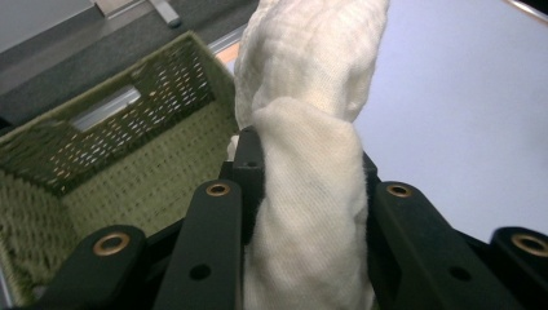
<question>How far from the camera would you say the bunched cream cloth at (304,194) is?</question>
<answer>7.6 cm</answer>
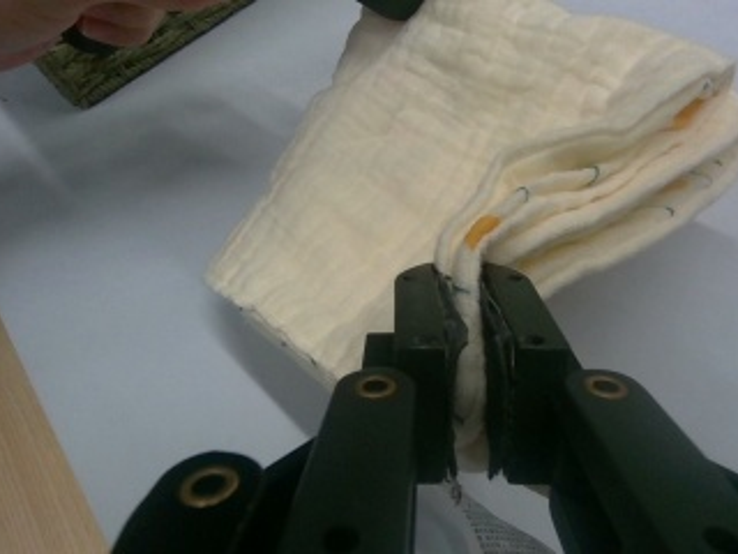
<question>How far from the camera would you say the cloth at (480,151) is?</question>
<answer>14.2 cm</answer>
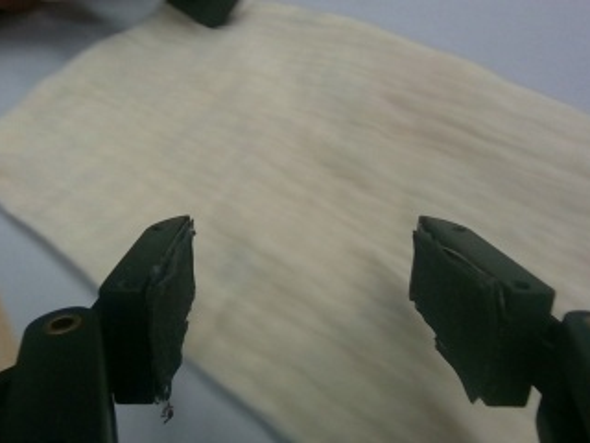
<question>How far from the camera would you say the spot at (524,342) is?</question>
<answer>7.0 cm</answer>
